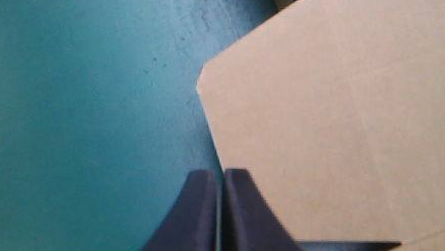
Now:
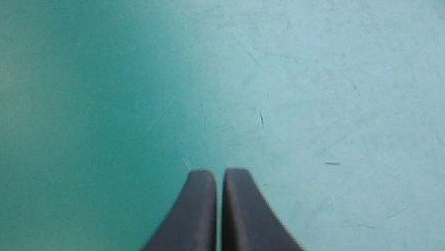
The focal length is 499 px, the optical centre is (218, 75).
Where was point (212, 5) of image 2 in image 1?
[153, 128]
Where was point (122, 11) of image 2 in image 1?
[70, 132]
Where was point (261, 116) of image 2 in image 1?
hidden
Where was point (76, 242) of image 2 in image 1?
out of view
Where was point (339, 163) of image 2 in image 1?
out of view
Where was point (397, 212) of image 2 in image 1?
out of view
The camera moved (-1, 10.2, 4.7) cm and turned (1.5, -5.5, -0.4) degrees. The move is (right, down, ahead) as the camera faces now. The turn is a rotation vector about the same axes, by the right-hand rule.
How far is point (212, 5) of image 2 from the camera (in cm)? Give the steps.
Same point in image 1: (153, 128)
Lens distortion: small
With the camera's turn undone = (153, 128) rotated by (-1.5, 5.5, 0.4) degrees = (201, 141)
Shift in y = 141 - 5 = 136 px
Pixels from centre = 141 - 75 = 66 px
Depth = (focal length * move down - pixels from centre * move ahead) / shift = (499 * 10.2 - 66 * 4.7) / 136 = (5089.8 - 310.2) / 136 = 4779.6 / 136 = 35.1 cm
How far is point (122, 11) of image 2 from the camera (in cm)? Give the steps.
Same point in image 1: (70, 132)
Lens distortion: small
With the camera's turn undone = (70, 132) rotated by (-1.5, 5.5, 0.4) degrees = (120, 143)
Shift in y = 143 - 11 = 132 px
Pixels from centre = 143 - 75 = 68 px
Depth = (focal length * move down - pixels from centre * move ahead) / shift = (499 * 10.2 - 68 * 4.7) / 132 = (5089.8 - 319.6) / 132 = 4770.2 / 132 = 36.1 cm
